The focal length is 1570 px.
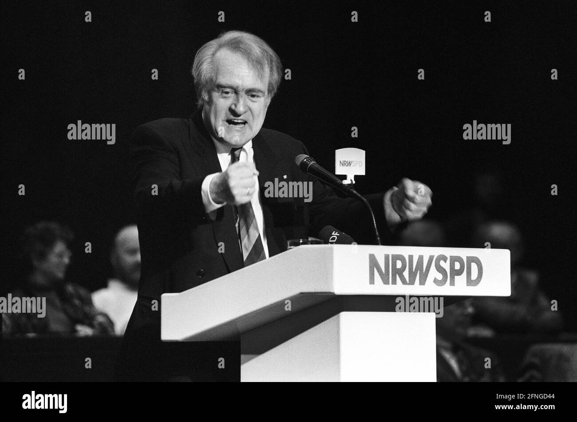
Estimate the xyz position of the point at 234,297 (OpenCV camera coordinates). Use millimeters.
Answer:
(-153, 244, 4398)

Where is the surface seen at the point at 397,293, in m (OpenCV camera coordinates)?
(0.29, 0.22, 4.19)

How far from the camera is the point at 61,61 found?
317 inches

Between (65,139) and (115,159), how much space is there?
287mm

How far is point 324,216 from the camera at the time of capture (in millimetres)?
6187

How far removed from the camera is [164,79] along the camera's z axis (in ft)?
25.7

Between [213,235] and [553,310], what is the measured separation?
4584 millimetres

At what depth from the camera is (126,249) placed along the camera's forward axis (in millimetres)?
8922

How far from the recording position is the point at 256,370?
4.73 m

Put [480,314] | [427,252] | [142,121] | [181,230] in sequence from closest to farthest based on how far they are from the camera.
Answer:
1. [427,252]
2. [181,230]
3. [142,121]
4. [480,314]

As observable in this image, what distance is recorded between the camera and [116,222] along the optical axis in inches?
338

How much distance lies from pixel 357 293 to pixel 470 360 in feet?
15.4

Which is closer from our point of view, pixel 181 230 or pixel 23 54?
pixel 181 230

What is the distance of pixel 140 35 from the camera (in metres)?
8.02

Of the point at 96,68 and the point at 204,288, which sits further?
the point at 96,68

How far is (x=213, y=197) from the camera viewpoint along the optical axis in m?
5.01

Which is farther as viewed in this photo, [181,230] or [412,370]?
[181,230]

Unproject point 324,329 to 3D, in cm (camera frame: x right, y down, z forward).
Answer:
(10, 33, 437)

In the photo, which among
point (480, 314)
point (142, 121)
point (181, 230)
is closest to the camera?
point (181, 230)

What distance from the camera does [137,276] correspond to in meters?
8.78

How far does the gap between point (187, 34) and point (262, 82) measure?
1.50 meters

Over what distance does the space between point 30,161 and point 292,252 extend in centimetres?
432

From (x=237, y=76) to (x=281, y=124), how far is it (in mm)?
1418
